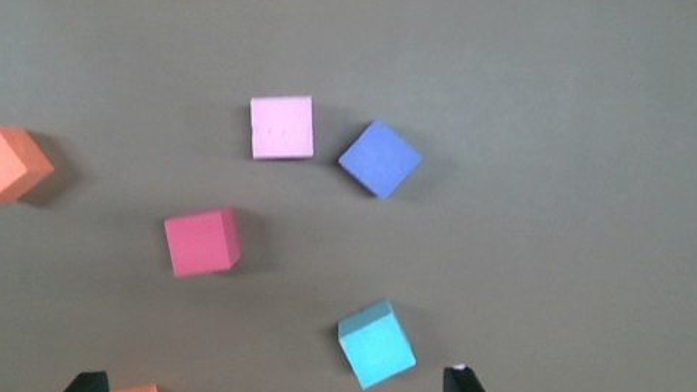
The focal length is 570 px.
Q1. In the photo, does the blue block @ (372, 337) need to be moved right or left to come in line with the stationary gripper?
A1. left

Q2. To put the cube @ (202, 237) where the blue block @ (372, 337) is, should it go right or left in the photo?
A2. right

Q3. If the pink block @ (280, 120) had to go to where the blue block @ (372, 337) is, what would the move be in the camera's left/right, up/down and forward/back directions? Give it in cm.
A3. right 9.3 centimeters; down 21.9 centimeters; forward 0.1 centimeters

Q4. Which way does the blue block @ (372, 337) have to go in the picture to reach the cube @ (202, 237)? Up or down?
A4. up

